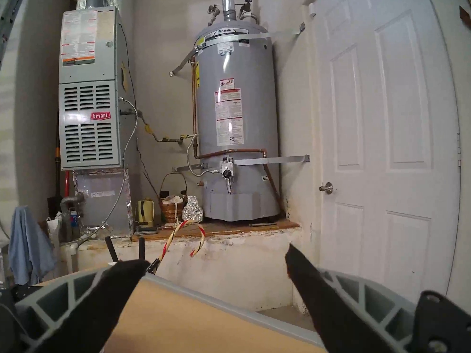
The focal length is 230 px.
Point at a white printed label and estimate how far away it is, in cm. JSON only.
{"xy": [227, 101], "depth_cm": 155.4}
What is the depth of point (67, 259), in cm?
128.8
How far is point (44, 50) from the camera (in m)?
1.40
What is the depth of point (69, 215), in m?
1.43
